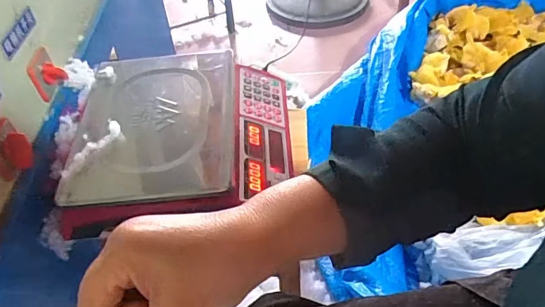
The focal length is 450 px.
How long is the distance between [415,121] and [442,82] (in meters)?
1.06

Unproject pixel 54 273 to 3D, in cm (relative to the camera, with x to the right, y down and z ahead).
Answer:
(-29.1, 16.0, 59.4)

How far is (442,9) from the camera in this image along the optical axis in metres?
1.50

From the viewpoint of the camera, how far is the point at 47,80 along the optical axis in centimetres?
64.8

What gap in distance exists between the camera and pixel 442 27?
1.46 metres

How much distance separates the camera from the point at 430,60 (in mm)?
1341

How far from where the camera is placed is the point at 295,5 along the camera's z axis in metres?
1.79

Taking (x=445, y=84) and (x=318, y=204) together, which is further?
(x=445, y=84)

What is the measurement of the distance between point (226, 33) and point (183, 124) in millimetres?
1200

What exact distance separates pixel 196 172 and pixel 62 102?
26.5 centimetres

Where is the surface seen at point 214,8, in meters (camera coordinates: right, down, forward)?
(-0.224, -0.564, 1.735)

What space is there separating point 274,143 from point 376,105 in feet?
1.91

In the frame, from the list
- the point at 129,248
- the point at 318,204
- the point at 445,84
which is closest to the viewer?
the point at 129,248

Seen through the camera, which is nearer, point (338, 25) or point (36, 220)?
point (36, 220)

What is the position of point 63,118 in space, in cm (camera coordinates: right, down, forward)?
(-30.2, -5.1, 64.5)

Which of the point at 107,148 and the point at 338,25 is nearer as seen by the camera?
the point at 107,148

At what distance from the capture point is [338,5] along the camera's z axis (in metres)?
1.80

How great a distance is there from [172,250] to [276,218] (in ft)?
0.21

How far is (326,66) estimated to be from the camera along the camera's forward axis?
161.6 cm

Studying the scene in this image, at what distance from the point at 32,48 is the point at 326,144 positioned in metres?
0.75

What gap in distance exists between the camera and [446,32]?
1.44 m

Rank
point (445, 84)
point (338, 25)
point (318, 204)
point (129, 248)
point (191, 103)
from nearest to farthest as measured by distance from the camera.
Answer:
point (129, 248)
point (318, 204)
point (191, 103)
point (445, 84)
point (338, 25)

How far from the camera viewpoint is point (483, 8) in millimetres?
1504
